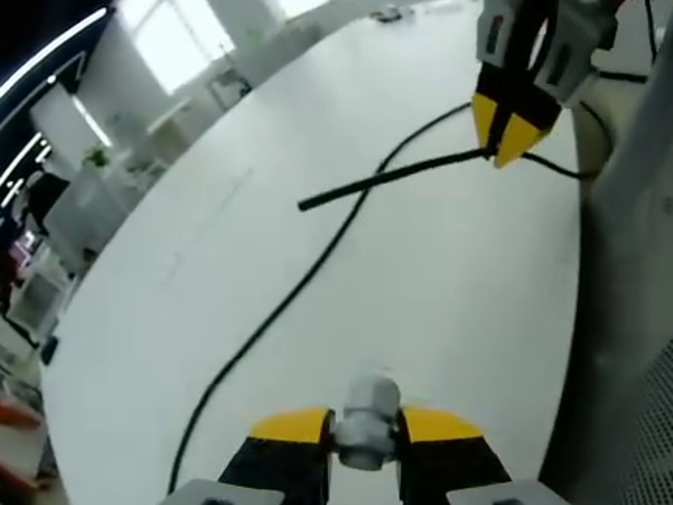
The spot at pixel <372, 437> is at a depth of 0.09 meters.
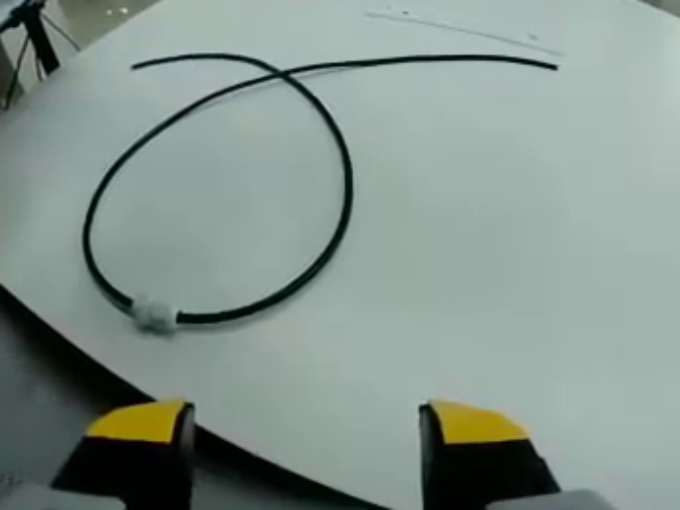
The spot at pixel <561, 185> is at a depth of 0.32 meters.
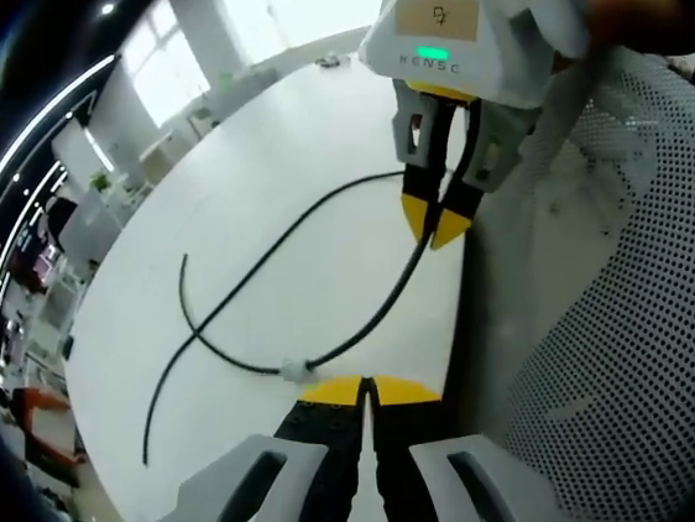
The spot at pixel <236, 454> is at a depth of 0.05 meters.
